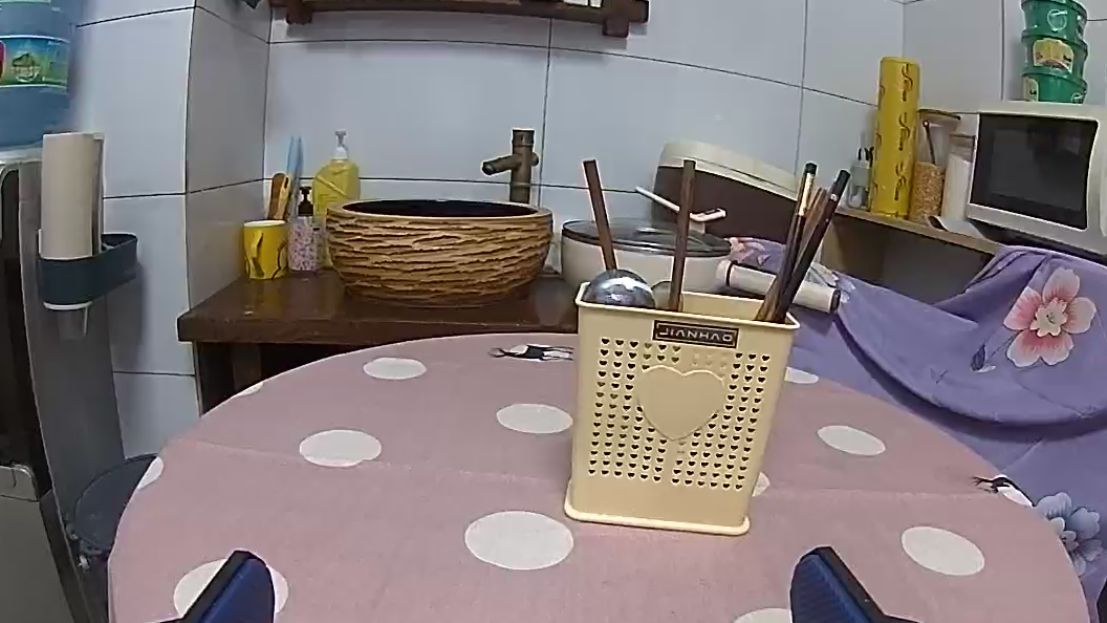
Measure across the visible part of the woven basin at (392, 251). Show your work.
Physical size ≈ 34.2 cm
Opposite edges: (330, 253), (546, 253)
Apparent size = 546 − 330 = 216 px
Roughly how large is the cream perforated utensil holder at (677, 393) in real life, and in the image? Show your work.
Physical size ≈ 16.6 cm
Opposite edges: (669, 529), (689, 294)
Apparent size = √((689 − 669)² + (529 − 294)²) = 236 px
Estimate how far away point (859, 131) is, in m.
1.344
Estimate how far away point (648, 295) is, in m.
0.394
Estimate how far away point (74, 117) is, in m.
0.800
